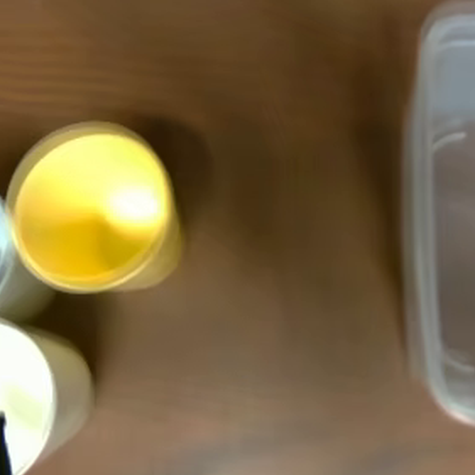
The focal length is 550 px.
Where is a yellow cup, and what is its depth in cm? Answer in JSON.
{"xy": [93, 210], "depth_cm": 32.2}
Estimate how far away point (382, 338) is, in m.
0.321
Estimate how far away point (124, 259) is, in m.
0.334
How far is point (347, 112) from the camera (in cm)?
34.3
